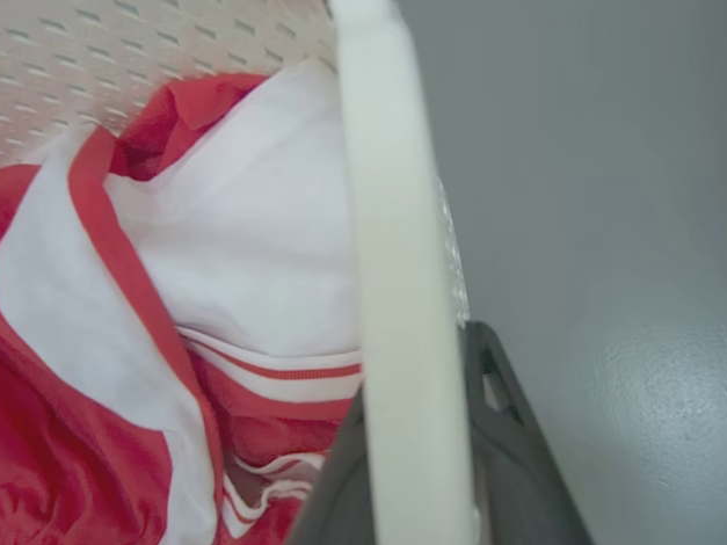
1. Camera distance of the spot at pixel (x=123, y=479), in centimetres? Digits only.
20.2
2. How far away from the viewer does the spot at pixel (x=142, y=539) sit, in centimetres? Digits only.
19.9
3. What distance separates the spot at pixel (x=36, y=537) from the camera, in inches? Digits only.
8.0
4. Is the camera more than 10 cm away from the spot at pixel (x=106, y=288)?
yep
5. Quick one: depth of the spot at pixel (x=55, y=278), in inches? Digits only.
7.6
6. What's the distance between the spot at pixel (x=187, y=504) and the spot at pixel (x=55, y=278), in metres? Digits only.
0.086
